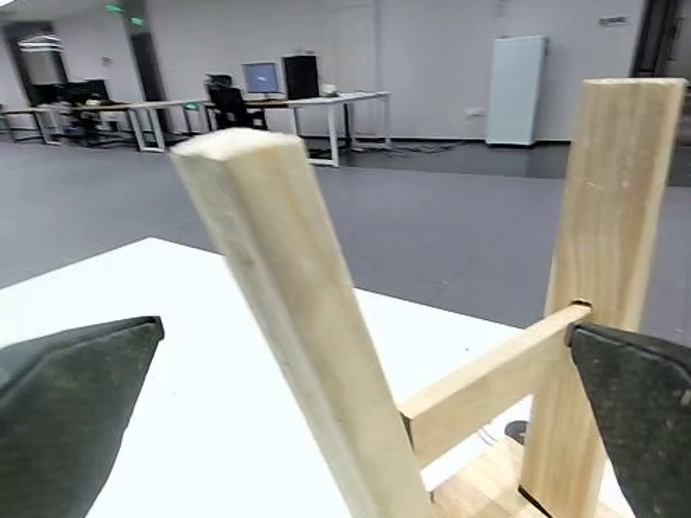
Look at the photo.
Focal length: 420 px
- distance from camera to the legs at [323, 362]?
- 3.2 inches.
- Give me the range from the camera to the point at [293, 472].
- 11.3 inches.
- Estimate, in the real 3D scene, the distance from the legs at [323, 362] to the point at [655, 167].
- 5.8 inches.
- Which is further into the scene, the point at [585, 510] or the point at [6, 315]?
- The point at [6, 315].
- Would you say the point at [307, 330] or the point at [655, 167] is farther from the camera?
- The point at [655, 167].
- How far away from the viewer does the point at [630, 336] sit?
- 3.0 inches.
